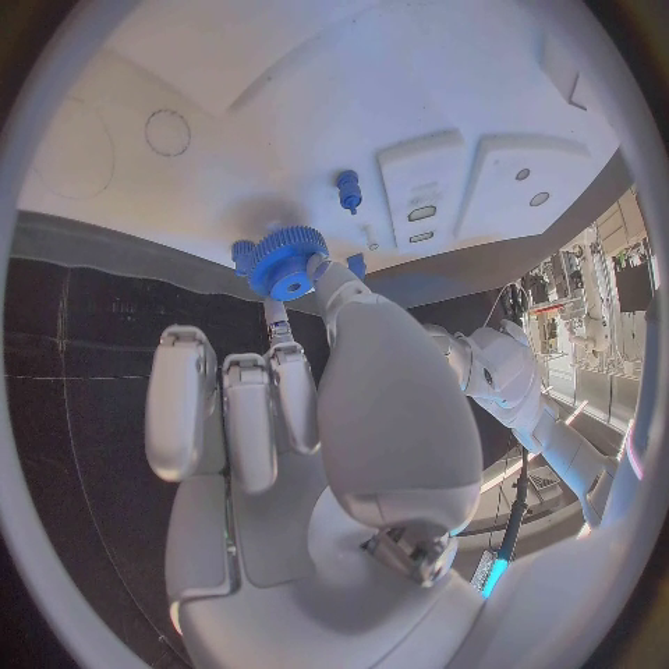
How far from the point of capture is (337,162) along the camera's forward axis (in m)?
0.09

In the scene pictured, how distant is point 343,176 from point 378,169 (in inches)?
0.88

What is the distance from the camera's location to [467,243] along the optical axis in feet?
0.62

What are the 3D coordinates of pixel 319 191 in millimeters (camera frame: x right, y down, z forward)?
(-6, -77, 112)

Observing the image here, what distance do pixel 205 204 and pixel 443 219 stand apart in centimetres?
18.9

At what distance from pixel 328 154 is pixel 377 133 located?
28 millimetres

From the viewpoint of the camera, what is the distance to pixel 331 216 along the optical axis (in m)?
0.14

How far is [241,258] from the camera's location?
139 mm

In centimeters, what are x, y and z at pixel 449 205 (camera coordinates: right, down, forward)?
(9.8, -8.4, 12.0)

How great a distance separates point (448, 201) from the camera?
115mm

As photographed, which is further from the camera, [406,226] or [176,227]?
[406,226]

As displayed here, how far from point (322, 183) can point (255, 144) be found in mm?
48

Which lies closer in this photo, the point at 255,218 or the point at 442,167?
the point at 442,167

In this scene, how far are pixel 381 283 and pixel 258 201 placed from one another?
251 mm

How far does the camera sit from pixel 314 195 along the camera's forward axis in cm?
11.4

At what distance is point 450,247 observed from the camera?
20.1cm

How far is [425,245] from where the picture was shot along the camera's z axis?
18.2cm

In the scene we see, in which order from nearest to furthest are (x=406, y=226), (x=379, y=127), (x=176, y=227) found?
1. (x=379, y=127)
2. (x=176, y=227)
3. (x=406, y=226)

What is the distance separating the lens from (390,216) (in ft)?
0.44

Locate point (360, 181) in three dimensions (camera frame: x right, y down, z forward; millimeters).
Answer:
(21, -80, 107)

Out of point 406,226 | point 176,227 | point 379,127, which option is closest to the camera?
point 379,127

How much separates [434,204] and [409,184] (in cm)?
3.4

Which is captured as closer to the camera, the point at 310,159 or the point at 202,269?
the point at 310,159
